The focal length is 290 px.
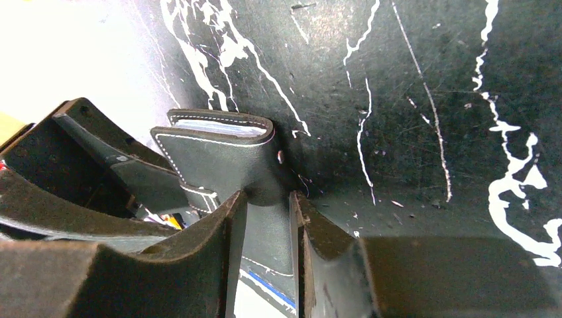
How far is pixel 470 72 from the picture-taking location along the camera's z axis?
6.7 centimetres

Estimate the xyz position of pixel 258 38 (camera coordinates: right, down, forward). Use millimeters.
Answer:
(-9, -45, 104)

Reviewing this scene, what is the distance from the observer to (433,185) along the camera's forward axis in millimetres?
93

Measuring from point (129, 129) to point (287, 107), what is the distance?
241 mm

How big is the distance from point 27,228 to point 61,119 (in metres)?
0.07

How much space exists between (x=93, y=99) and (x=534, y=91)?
381 millimetres

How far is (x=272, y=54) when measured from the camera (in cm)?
10.5

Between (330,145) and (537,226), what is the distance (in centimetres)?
6.7

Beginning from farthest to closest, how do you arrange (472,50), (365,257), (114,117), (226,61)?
(114,117), (226,61), (472,50), (365,257)

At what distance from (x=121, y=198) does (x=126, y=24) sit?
11.7cm

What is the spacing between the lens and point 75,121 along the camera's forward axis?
0.17 m

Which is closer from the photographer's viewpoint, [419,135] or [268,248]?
[419,135]

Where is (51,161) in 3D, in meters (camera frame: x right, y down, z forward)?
(-0.135, 0.000, 0.166)

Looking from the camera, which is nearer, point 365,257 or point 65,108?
point 365,257

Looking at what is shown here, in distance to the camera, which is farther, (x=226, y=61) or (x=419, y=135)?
(x=226, y=61)

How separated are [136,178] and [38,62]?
363 mm

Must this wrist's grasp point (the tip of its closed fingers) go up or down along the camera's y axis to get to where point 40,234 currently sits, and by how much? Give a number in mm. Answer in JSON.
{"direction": "down", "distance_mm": 19}

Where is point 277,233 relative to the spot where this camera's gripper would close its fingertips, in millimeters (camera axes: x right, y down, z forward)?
(5, 23, 12)

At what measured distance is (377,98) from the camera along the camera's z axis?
0.286 ft

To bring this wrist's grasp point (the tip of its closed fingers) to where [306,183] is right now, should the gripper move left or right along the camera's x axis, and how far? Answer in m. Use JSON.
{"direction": "right", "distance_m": 0.020}

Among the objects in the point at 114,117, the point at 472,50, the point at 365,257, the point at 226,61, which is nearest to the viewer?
the point at 365,257

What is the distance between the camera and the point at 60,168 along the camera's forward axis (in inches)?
6.70

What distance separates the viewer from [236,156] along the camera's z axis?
5.18 inches

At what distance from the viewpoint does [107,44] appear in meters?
0.20

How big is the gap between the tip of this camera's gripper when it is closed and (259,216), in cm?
1.5

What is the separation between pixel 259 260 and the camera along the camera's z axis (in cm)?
19.0

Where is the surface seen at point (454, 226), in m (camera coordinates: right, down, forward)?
(0.059, 0.022, 0.097)
